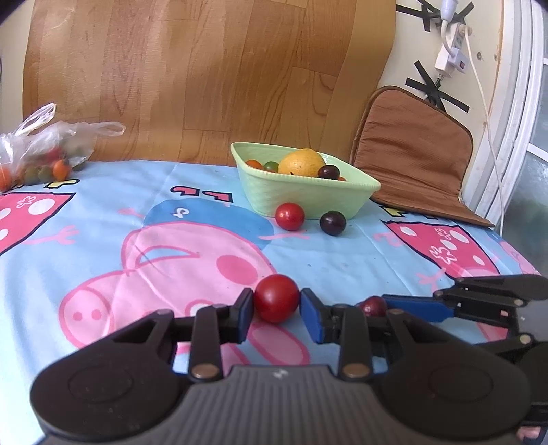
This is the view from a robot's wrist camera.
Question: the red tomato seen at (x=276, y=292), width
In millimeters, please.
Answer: about 29 millimeters

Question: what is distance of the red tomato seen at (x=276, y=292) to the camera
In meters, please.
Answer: about 0.144 meters

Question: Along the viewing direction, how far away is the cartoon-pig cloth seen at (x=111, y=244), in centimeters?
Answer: about 17.8 centimeters

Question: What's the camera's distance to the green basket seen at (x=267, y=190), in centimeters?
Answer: about 24.8 centimeters

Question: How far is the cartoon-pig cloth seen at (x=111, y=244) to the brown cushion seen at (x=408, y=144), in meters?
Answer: about 0.548 meters

